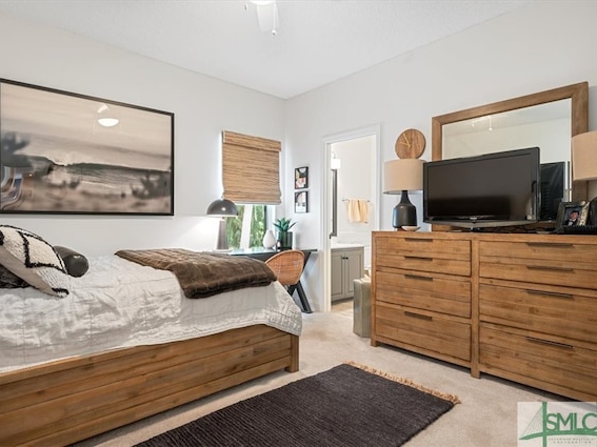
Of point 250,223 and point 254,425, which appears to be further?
point 250,223

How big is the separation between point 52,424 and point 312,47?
10.7ft

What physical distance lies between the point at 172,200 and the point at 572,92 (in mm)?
3407

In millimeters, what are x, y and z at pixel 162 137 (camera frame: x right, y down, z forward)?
(-1369, -870, 3586)

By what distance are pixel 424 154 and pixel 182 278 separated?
2.40 metres

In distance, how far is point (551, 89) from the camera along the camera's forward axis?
2569mm

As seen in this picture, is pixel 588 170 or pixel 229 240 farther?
pixel 229 240

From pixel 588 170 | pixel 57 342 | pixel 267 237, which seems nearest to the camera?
pixel 57 342

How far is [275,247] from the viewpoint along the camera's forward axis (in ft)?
14.2

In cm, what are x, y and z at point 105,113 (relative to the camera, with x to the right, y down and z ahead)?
(-176, -101, 323)

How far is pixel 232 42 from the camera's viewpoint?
320 centimetres

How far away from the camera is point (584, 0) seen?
2461 mm

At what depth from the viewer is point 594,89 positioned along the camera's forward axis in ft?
7.98

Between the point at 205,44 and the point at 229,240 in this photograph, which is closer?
the point at 205,44

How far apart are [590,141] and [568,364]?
1279mm

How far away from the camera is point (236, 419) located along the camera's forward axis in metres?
1.90

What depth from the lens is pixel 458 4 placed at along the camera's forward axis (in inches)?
105

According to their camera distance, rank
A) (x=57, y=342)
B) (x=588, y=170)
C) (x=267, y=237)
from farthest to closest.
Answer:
(x=267, y=237) → (x=588, y=170) → (x=57, y=342)

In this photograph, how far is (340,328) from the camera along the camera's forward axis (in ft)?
11.9

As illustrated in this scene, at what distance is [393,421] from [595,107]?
93.4 inches

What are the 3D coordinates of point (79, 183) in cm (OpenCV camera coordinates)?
(-191, -35, 308)

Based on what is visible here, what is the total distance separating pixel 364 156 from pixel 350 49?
9.03ft

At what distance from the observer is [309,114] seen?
4415 millimetres
